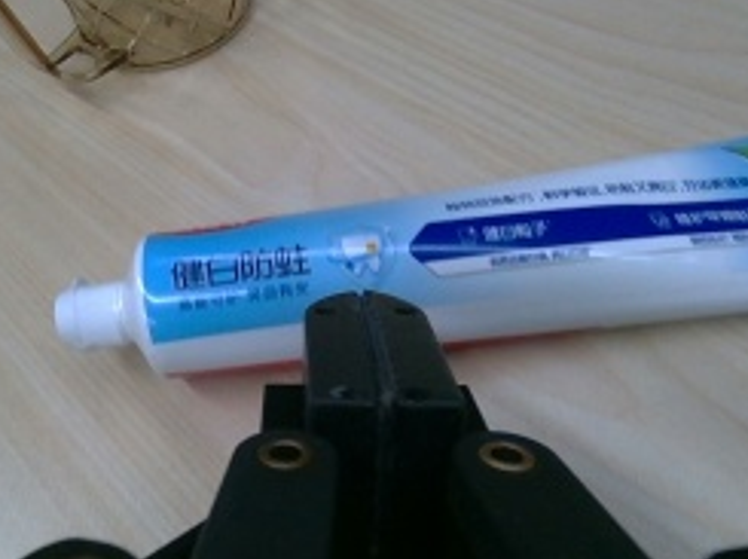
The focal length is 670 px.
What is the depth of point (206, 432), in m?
0.176
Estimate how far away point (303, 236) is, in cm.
16.5
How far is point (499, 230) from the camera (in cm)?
16.1
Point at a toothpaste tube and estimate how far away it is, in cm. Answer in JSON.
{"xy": [709, 230], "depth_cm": 16.1}
